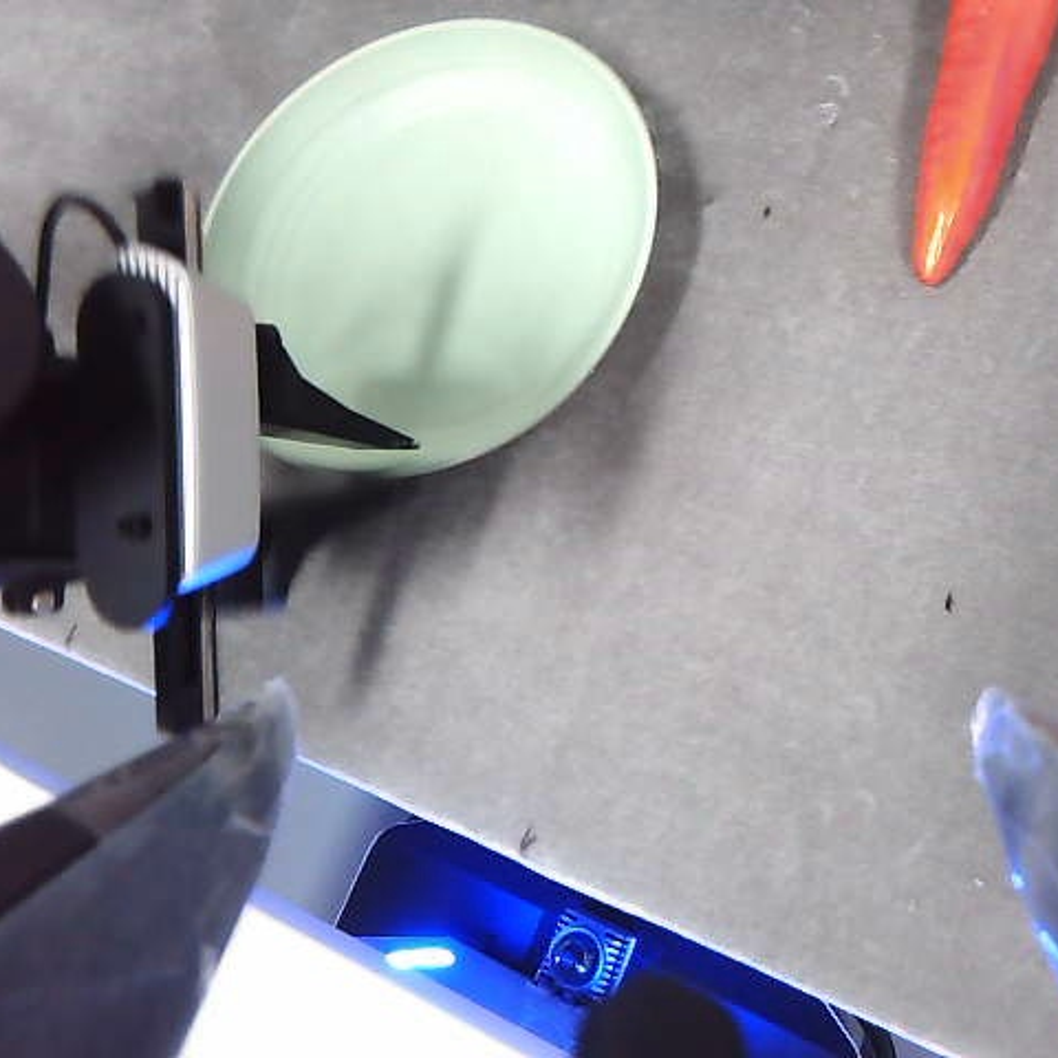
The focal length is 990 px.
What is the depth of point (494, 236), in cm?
40.7
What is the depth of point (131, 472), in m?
0.229
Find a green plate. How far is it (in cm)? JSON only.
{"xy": [437, 214], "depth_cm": 41.8}
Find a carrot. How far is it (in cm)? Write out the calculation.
Location: (995, 38)
Edge pixels: (929, 121), (1009, 146)
Size in the image = √((1009 − 929)² + (146 − 121)²) = 84 px
True size ≈ 2.9 cm
Depth = focal length × true size ÷ size in the image = 990 × 2.9 ÷ 84 = 34.2 cm
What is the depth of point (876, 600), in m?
0.330
